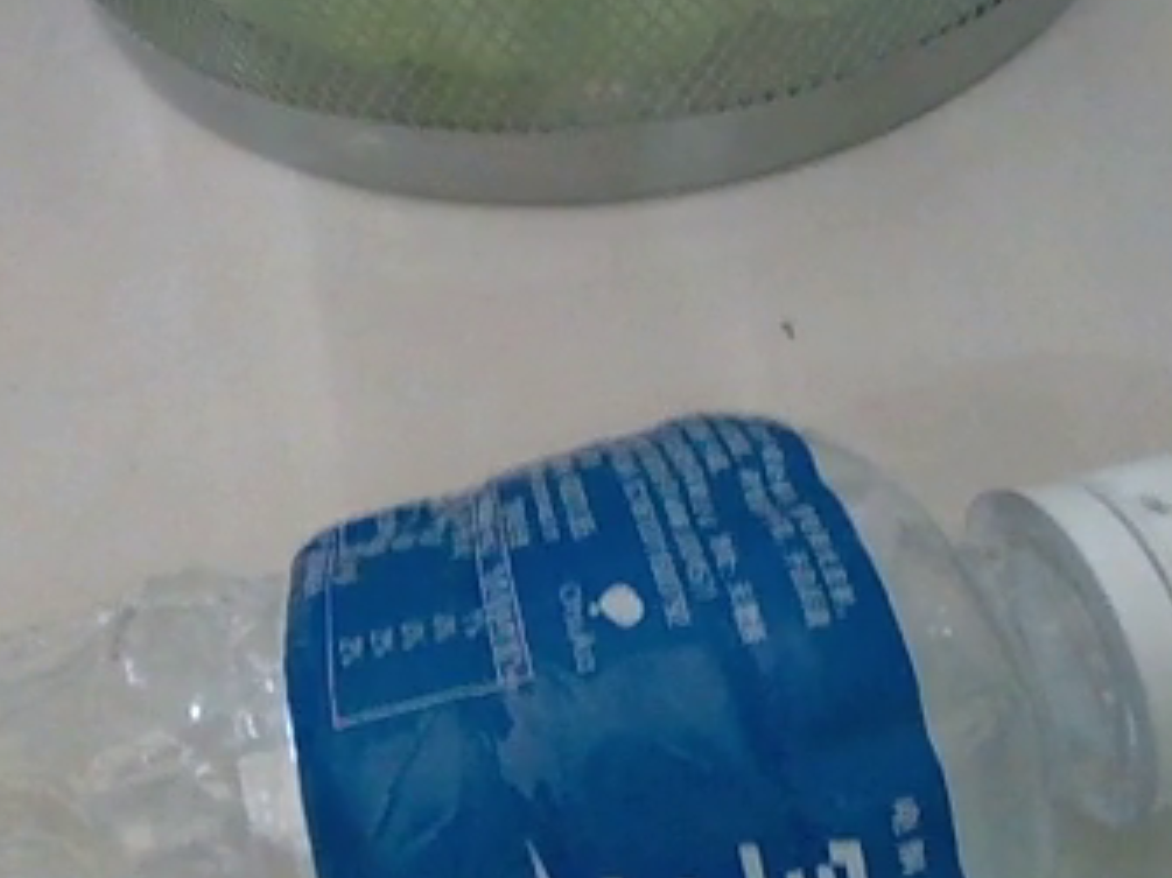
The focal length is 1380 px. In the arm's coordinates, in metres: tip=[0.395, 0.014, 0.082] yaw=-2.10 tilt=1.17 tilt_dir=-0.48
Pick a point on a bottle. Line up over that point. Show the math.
Bottle: at (634, 760)
Going straight down, the gripper lands at: (575, 777)
Gap right in the picture ≈ 0.005 m
Gap up in the picture ≈ 0.002 m
Picture right, in the arm's axes = (cos(yaw), sin(yaw)) = (cos(-2.10), sin(-2.10)) = (-0.505, -0.863)
Picture up, in the arm's axes = (-sin(yaw), cos(yaw)) = (0.863, -0.505)
Move = gap right * picture right + gap up * picture up = 0.005 * (-0.505, -0.863) + 0.002 * (0.863, -0.505) = (-0.001, -0.005) m
Target = tip + move = (0.395, 0.014) + (-0.001, -0.005) = (0.394, 0.009) m
Distance to move = sqrt((-0.001)^2 + (-0.005)^2) = 0.005 m
Lined up before moving (within 0.02 m)? 0.005 < 0.02, so yes
